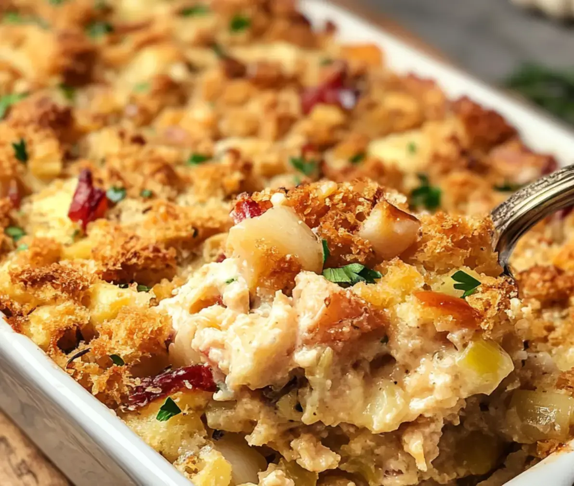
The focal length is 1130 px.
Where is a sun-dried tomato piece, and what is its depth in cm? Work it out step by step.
Location: (172, 384)
Edges: (129, 396), (211, 373)
Size in the image = √((211 − 129)² + (396 − 373)²) = 85 px
True size ≈ 1.9 cm
Depth = focal length × true size ÷ size in the image = 1130 × 1.9 ÷ 85 = 25.3 cm
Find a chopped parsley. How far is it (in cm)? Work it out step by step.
Location: (351, 274)
Edges: (322, 274), (382, 275)
Size in the image = √((382 − 322)² + (275 − 274)²) = 60 px
True size ≈ 1.3 cm
Depth = focal length × true size ÷ size in the image = 1130 × 1.3 ÷ 60 = 24.5 cm
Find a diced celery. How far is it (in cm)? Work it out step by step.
Location: (484, 365)
Edges: (481, 392), (488, 339)
Size in the image = √((488 − 481)² + (392 − 339)²) = 53 px
True size ≈ 1.1 cm
Depth = focal length × true size ÷ size in the image = 1130 × 1.1 ÷ 53 = 23.5 cm
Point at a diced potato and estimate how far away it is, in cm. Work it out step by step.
Location: (275, 240)
Edges: (227, 241), (320, 242)
Size in the image = √((320 − 227)² + (242 − 241)²) = 93 px
True size ≈ 2.0 cm
Depth = focal length × true size ÷ size in the image = 1130 × 2.0 ÷ 93 = 24.3 cm
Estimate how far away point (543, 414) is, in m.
0.250
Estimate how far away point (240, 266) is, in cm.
25.0
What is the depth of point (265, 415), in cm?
24.0
